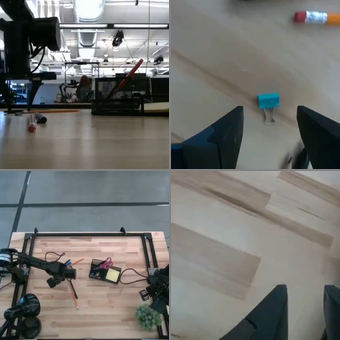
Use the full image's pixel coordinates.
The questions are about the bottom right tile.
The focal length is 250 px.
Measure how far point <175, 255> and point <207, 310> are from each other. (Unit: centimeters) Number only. 5.8
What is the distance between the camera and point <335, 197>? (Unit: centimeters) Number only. 23.9
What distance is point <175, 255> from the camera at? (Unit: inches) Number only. 9.6
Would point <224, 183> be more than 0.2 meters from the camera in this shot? yes
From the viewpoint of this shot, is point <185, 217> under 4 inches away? no
